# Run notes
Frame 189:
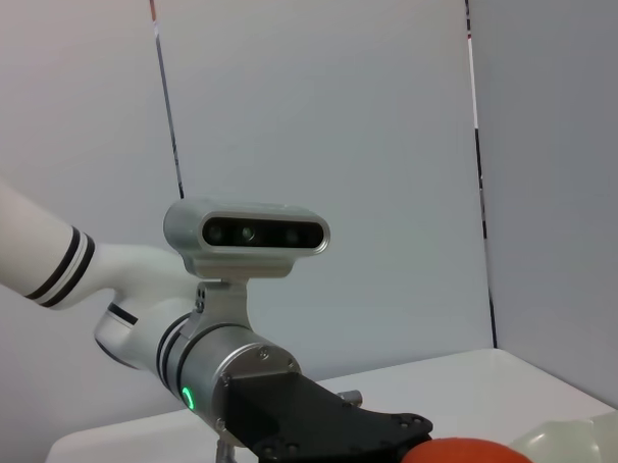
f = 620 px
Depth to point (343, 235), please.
83.8 centimetres

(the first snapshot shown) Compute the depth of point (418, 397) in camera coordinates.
74.4 centimetres

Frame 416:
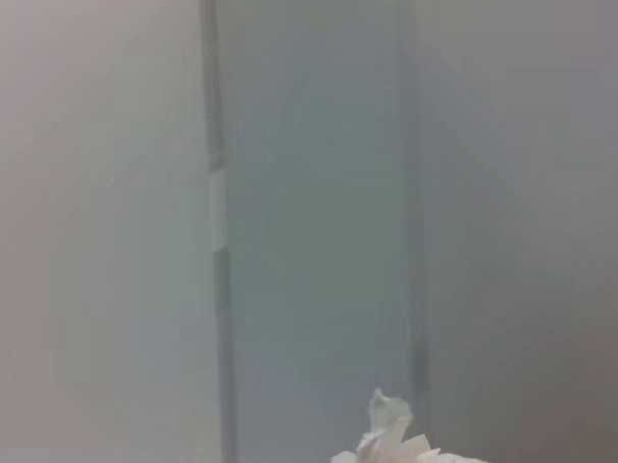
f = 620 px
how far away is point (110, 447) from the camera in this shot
84.2 centimetres

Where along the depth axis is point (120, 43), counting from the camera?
86.1 centimetres

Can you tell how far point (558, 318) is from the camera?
48.1 centimetres

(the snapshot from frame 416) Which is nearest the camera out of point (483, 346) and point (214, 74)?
point (483, 346)

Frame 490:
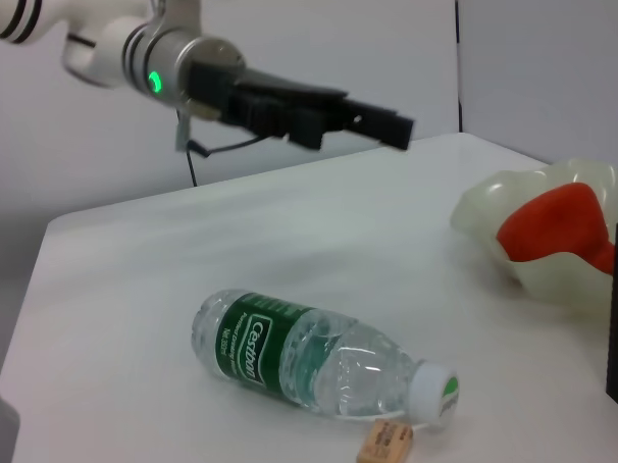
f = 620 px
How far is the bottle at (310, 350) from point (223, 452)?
8.0 centimetres

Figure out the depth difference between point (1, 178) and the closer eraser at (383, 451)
47.5 centimetres

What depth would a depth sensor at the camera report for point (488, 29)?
81.0 centimetres

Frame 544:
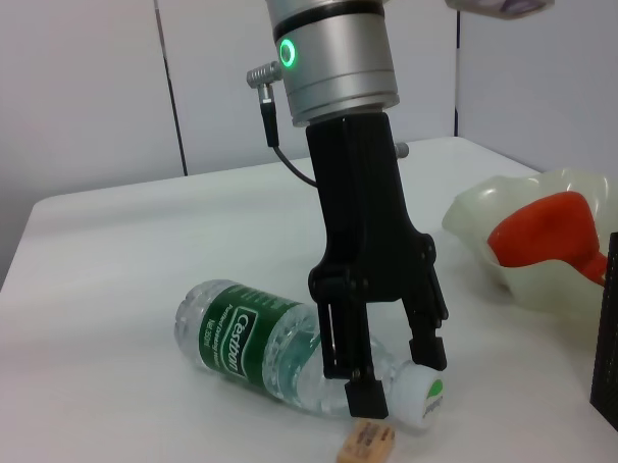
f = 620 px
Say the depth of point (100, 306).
52.5 centimetres

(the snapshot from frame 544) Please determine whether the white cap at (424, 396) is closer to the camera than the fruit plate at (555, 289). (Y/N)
Y

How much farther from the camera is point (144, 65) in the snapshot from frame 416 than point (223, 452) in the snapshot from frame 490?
50.8 centimetres

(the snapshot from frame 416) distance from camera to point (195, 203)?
90.9 centimetres

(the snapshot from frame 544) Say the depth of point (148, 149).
85.1 centimetres

